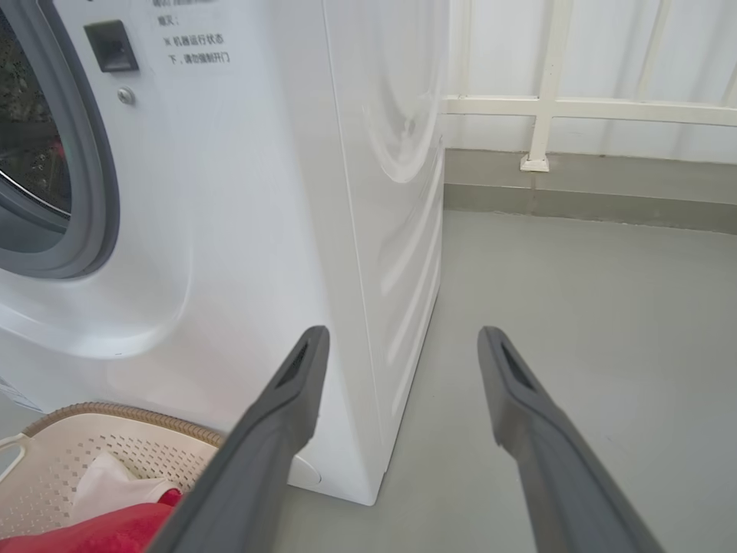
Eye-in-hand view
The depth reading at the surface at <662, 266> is 78 centimetres.
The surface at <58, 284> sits 35 centimetres from the camera.
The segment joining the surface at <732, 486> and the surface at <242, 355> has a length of 59 centimetres.
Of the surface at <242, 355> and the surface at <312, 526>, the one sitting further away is the surface at <312, 526>.
